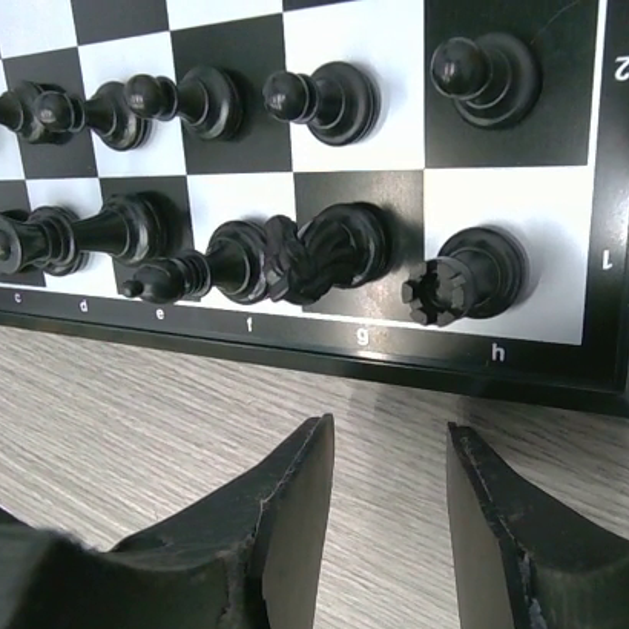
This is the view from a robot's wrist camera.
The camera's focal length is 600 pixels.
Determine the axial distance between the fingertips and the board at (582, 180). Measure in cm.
1.2
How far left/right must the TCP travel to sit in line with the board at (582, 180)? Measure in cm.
right: 3.5
